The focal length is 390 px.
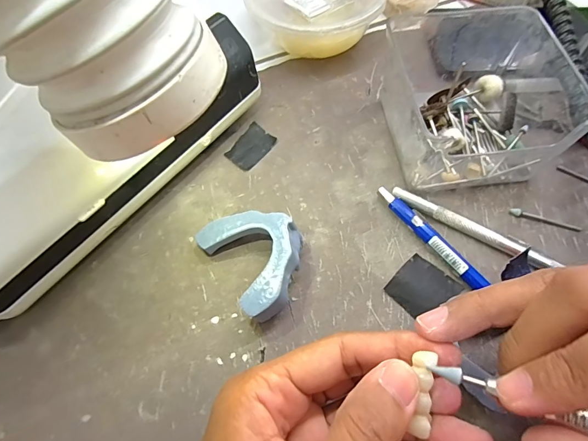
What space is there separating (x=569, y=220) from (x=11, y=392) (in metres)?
0.317

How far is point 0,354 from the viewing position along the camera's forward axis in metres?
0.204

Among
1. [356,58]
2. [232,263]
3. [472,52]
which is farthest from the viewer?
[356,58]

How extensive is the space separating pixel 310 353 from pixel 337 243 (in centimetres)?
8.8

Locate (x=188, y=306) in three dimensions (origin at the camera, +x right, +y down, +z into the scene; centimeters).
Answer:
(-5.6, 4.6, 21.8)

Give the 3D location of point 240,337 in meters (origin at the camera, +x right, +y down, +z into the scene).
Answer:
(-0.027, 0.061, 0.209)

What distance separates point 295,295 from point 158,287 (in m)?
0.076

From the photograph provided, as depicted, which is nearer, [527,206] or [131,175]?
[131,175]

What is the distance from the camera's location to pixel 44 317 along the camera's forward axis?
217mm

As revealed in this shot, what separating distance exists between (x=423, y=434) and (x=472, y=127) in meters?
0.193

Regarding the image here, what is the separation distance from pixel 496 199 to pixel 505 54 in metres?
0.102

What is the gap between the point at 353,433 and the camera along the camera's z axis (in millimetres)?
122

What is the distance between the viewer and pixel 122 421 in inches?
7.61

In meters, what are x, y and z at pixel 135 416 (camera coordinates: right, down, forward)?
(-0.075, 0.093, 0.194)

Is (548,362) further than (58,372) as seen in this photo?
No

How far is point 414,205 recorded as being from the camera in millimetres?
235

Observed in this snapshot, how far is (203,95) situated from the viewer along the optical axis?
0.131 metres

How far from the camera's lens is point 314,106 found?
28.2cm

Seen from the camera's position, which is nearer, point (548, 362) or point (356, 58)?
point (548, 362)

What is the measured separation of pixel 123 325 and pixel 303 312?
0.313ft

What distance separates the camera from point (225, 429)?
13.9 cm

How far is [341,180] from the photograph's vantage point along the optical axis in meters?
0.252

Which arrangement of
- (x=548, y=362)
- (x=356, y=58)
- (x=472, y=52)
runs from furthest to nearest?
(x=356, y=58) > (x=472, y=52) > (x=548, y=362)
